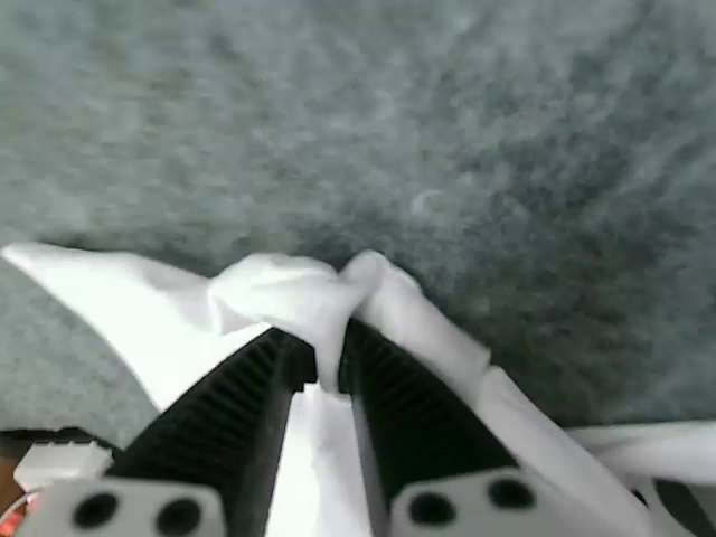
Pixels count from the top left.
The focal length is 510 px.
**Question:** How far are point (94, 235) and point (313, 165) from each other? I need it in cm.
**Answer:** About 6.9 cm

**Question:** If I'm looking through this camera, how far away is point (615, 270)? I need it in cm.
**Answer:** About 10.5 cm

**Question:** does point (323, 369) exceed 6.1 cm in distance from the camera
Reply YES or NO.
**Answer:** YES

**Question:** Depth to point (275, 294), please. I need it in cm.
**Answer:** About 12.8 cm

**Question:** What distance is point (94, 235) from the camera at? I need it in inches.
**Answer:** About 5.3 in

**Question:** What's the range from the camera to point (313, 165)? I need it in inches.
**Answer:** About 4.2 in

